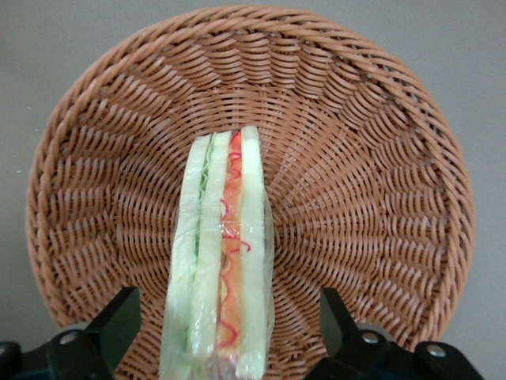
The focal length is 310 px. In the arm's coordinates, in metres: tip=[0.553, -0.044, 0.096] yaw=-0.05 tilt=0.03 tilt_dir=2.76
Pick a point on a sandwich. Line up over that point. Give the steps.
Sandwich: pixel (225, 237)
Going straight down, the gripper lands at: (232, 292)
Gap right in the image ≈ -0.003 m
Gap up in the image ≈ 0.029 m
Image right, in the arm's axes = (cos(yaw), sin(yaw)) = (cos(-0.05), sin(-0.05)) = (0.999, -0.050)
Image up, in the arm's axes = (-sin(yaw), cos(yaw)) = (0.050, 0.999)
Move = gap right × image right + gap up × image up = -0.003 × (0.999, -0.050) + 0.029 × (0.050, 0.999) = (-0.002, 0.029) m
Target = tip + move = (0.553, -0.044) + (-0.002, 0.029) = (0.551, -0.015) m
Length of the move = √((-0.002)² + 0.029²) = 0.029 m
Lined up to begin with (within 0.02 m)? 0.029 ≥ 0.02, so no
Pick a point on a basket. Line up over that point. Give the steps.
Basket: pixel (355, 159)
Going straight down, the gripper lands at: (232, 292)
Gap right in the image ≈ 0.085 m
Gap up in the image ≈ 0.066 m
Image right, in the arm's axes = (cos(yaw), sin(yaw)) = (cos(-0.05), sin(-0.05)) = (0.999, -0.050)
Image up, in the arm's axes = (-sin(yaw), cos(yaw)) = (0.050, 0.999)
Move = gap right × image right + gap up × image up = 0.085 × (0.999, -0.050) + 0.066 × (0.050, 0.999) = (0.088, 0.062) m
Target = tip + move = (0.553, -0.044) + (0.088, 0.062) = (0.641, 0.018) m
Length of the move = √(0.088² + 0.062²) = 0.108 m
Lined up to begin with (within 0.02 m)? 0.108 ≥ 0.02, so no
